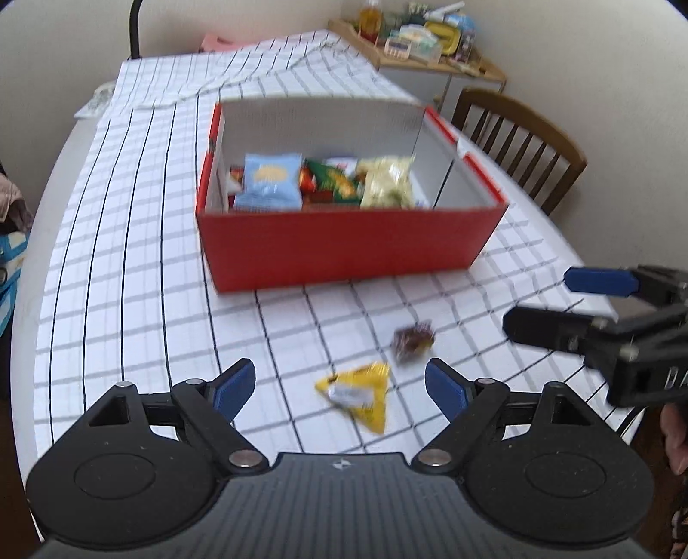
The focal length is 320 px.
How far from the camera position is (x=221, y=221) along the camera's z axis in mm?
222

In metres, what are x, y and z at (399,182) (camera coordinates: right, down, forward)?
(0.063, -0.111, 0.330)

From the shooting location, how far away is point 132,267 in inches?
12.03

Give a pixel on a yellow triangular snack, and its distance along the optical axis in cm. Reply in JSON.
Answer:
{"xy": [358, 394], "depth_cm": 23.8}

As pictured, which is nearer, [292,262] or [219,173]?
[292,262]

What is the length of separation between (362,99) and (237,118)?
0.164 metres

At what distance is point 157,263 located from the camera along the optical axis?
0.314m

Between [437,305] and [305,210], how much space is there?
18.2 centimetres

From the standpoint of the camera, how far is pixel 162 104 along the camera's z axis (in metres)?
0.511

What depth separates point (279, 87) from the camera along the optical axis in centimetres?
61.4

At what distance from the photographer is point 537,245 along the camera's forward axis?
42.3 centimetres

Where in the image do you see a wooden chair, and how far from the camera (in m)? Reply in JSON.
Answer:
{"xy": [539, 123], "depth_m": 0.772}

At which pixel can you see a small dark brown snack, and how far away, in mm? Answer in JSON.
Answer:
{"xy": [412, 340], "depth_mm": 270}

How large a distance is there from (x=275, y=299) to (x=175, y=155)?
0.315 m

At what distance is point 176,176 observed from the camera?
400 millimetres

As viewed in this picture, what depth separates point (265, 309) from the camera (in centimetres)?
30.3

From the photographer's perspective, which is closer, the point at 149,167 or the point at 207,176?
the point at 207,176

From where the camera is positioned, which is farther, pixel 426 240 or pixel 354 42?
pixel 354 42

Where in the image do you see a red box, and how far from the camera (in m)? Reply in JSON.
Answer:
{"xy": [344, 245], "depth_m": 0.277}

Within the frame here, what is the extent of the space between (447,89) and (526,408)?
1.132 m

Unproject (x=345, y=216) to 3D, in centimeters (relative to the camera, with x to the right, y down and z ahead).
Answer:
(0.4, -5.3, 24.3)
